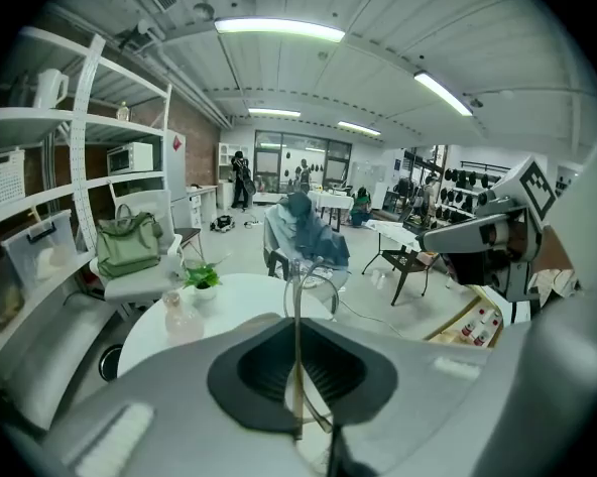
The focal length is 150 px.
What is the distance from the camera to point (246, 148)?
411.1 cm

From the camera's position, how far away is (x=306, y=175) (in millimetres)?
3608

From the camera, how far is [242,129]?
3960 mm

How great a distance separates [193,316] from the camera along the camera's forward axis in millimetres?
248

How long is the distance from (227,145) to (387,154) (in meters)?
5.13

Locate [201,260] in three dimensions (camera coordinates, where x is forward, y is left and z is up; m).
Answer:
(1.580, 1.132, -0.255)

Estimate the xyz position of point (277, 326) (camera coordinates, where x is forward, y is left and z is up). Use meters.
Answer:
(0.089, 0.013, -0.056)

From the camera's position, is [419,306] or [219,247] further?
[219,247]

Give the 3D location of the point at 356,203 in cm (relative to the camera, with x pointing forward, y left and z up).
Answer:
(346.2, -137.6, 84.2)

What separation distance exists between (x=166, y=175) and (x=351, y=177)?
4835mm

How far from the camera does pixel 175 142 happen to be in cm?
132.7

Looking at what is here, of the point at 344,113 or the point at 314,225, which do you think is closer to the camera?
the point at 314,225

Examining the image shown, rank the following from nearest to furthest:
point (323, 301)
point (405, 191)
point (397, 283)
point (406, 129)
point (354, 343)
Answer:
point (354, 343) → point (323, 301) → point (397, 283) → point (406, 129) → point (405, 191)

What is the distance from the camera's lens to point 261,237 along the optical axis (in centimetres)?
239.6

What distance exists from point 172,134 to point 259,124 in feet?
11.46

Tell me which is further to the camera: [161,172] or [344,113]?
[344,113]

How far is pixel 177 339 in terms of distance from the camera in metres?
0.21

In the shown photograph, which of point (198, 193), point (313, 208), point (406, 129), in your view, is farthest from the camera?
point (406, 129)

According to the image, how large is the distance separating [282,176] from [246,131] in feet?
6.05

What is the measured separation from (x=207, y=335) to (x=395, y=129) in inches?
206.22

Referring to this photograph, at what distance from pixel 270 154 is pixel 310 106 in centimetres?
182.1

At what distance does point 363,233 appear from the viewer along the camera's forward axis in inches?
122.01

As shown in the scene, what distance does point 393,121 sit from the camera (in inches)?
115.78
